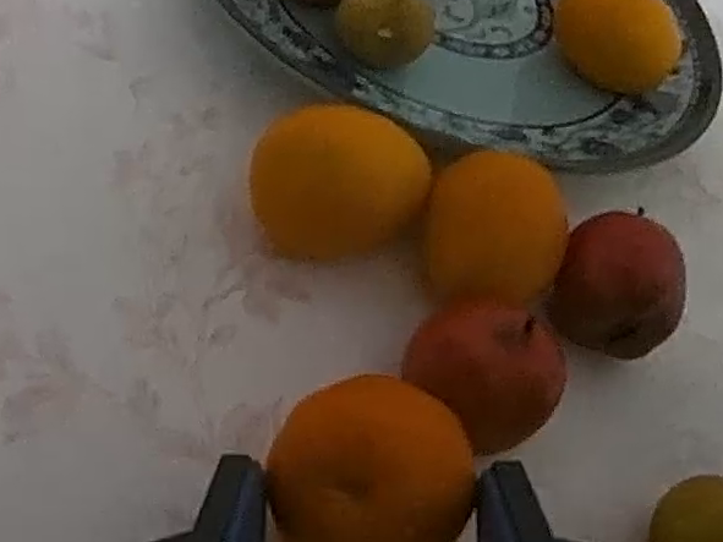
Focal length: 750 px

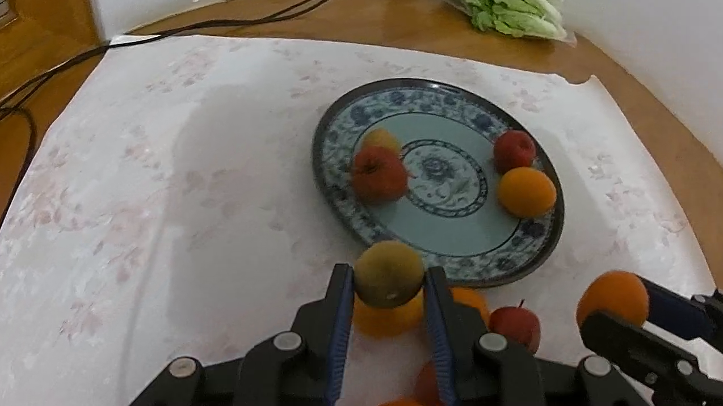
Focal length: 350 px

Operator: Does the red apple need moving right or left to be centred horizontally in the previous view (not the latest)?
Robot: Left
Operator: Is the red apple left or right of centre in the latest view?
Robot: Right
